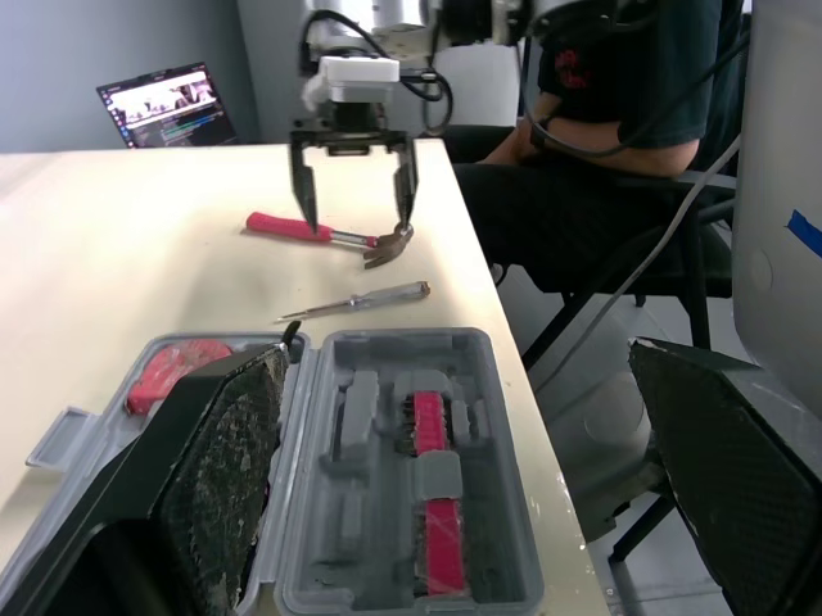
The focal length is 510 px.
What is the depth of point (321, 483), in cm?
26.9
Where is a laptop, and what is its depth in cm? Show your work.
Location: (161, 103)
Edges: (115, 125), (221, 101)
Apparent size = sqrt((221 - 115)^2 + (125 - 101)^2) = 109 px
Real size: about 19.2 cm
Depth = focal length * real size / apparent size = 510 * 19.2 / 109 = 89.8 cm
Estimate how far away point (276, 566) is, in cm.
23.2
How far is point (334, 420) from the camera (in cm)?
30.4
